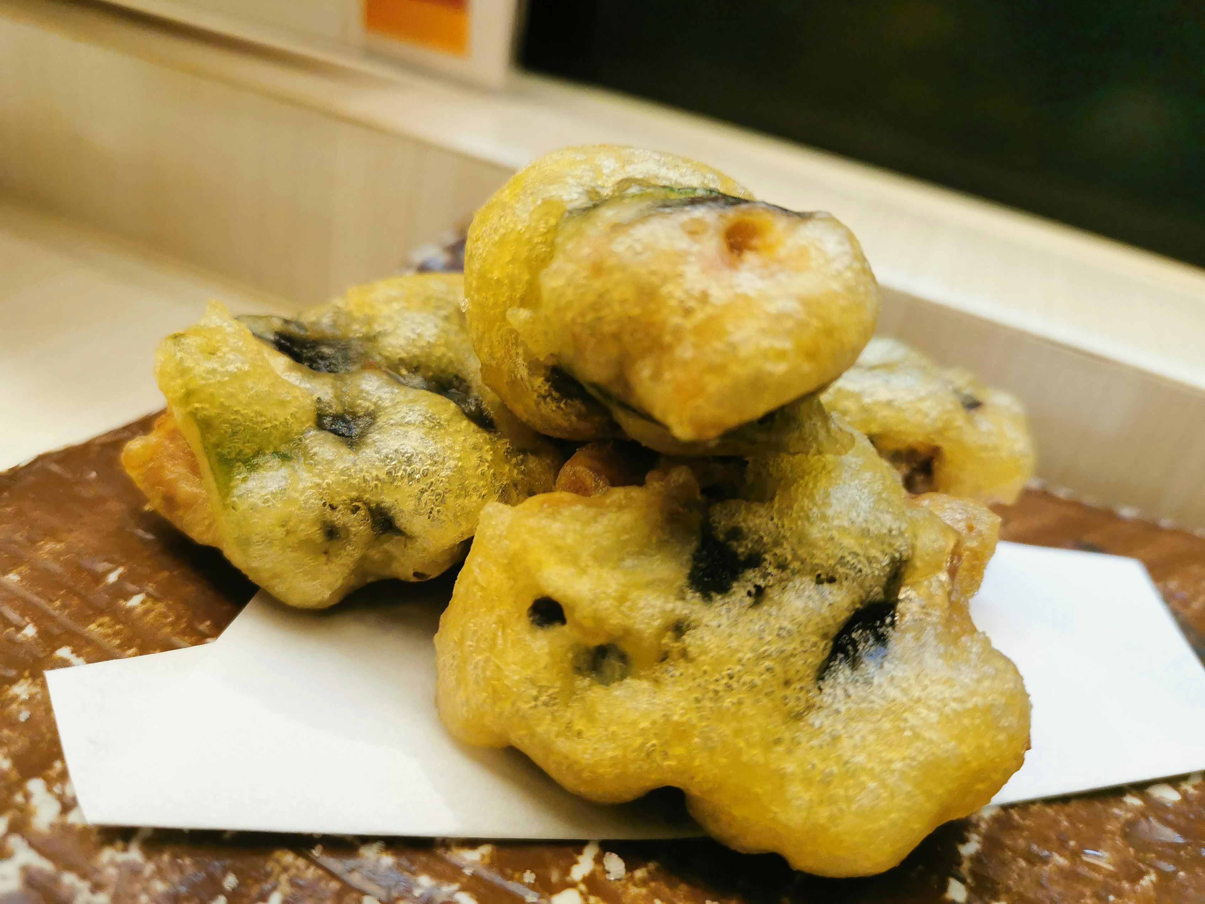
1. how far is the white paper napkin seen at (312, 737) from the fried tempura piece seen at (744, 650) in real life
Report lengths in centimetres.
around 4.3 centimetres
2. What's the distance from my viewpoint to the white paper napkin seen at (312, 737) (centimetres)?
around 13.4 centimetres
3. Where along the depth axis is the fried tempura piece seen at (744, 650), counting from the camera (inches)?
around 5.0 inches
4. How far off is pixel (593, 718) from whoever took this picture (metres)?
around 0.126 metres
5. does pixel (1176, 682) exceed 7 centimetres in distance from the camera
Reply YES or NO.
YES
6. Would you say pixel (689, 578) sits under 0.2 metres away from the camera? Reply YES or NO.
YES
